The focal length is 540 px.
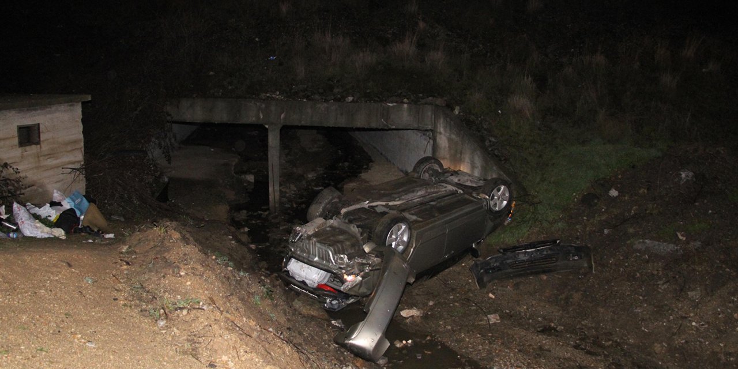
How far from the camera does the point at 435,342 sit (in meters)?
7.68

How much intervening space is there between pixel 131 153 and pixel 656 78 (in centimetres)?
1221

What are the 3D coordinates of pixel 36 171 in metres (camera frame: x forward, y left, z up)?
(9.30, 5.69, 0.22)

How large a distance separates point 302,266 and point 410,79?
758 centimetres

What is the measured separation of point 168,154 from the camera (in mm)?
14336

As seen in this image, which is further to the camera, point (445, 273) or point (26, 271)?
point (445, 273)

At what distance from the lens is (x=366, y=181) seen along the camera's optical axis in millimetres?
14688

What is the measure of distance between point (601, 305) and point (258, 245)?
20.8 feet

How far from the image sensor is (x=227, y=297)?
6.50 m

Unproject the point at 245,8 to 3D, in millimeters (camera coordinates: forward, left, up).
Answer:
(18062, 4085, 5827)

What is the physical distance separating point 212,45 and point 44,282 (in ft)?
36.9

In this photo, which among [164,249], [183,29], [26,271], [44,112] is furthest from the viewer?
[183,29]

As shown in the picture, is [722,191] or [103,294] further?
[722,191]

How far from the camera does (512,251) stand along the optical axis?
8.90 meters

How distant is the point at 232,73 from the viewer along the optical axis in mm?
14172

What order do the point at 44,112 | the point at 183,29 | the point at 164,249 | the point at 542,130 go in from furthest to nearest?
the point at 183,29, the point at 542,130, the point at 44,112, the point at 164,249

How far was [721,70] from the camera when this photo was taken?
43.0 feet

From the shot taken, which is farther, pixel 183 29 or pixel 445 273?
pixel 183 29

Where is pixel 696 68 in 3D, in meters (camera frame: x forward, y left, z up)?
(13.30, -8.00, 2.84)

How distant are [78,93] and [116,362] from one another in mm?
11626

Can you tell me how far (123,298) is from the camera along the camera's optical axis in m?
6.06

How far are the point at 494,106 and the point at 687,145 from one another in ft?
13.4

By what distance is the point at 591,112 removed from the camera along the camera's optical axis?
1247 centimetres
